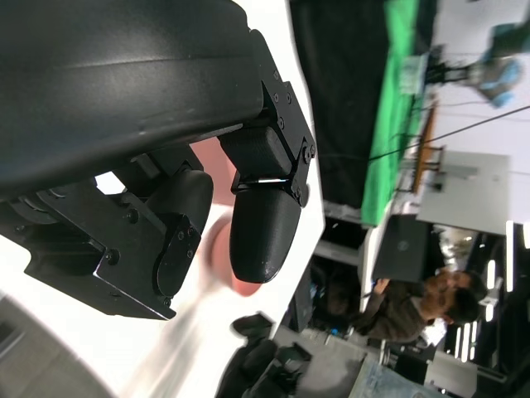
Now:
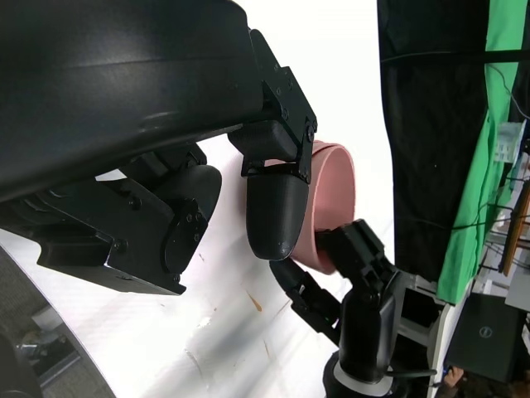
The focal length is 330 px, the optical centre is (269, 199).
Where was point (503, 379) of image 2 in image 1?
[417, 279]
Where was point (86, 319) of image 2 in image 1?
[24, 285]
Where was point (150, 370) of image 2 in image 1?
[100, 321]
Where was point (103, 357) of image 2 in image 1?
[50, 317]
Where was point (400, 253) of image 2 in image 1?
[327, 188]
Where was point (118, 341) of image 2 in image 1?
[62, 300]
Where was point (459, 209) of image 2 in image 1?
[373, 141]
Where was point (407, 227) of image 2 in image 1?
[331, 163]
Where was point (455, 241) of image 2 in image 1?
[372, 171]
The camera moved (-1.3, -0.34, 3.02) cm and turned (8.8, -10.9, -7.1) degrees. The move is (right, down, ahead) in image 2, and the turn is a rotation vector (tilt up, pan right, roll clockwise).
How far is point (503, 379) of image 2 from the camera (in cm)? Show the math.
In image 1: (417, 279)
Lens distortion: small
Corrected for the turn = (417, 279) rotated by (-8.8, 10.9, 7.1) degrees = (496, 374)
Shift in x = 496 - 503 = -7 px, too small to triangulate
Depth ~ 116.7 cm
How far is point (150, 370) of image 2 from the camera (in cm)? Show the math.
In image 1: (100, 321)
Lens distortion: small
Corrected for the turn = (100, 321) rotated by (-8.8, 10.9, 7.1) degrees = (149, 351)
Shift in y = 351 - 370 = -19 px
Pixels from centre = 351 - 199 = 152 px
Depth = (focal length * move down - pixels from centre * move ahead) / shift = (330 * (-0.34) - 152 * 3.02) / (-19) = (-112.2 - 459.04) / (-19) = -571.24 / (-19) = 30.1 cm
